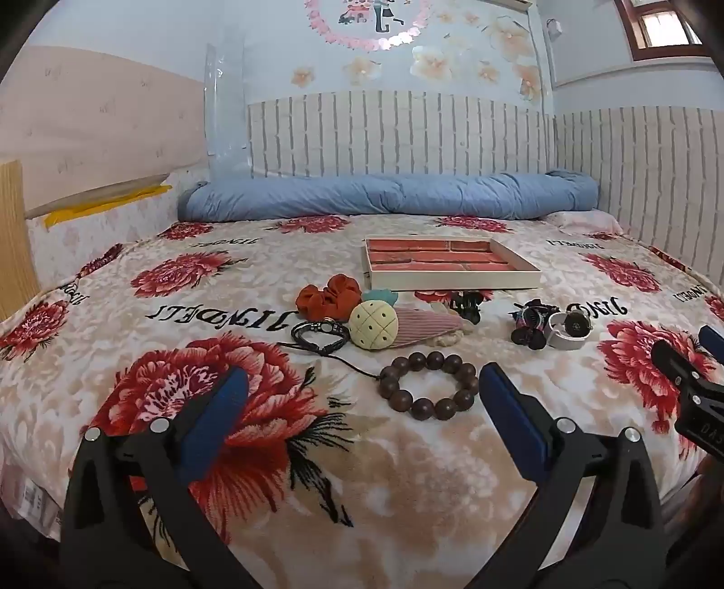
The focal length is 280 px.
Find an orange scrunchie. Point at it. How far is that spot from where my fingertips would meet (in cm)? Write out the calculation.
Where the fingertips would meet: at (361, 361), depth ≈ 13.1 cm
Orange scrunchie: at (340, 295), depth ≈ 37.4 cm
Forward = object depth - fingertip depth = 37.4 - 13.1 = 24.3 cm
Right of the fingertips ≈ -2.9 cm
Down from the fingertips ≈ -2.5 cm
Distance = sqrt(forward^2 + right^2 + down^2) = sqrt(24.3^2 + (-2.9)^2 + (-2.5)^2) = 24.6 cm
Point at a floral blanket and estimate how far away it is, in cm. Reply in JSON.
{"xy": [325, 487], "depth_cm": 15.3}
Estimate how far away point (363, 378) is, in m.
0.266
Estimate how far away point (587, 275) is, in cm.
49.4
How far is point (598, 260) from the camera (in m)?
0.594
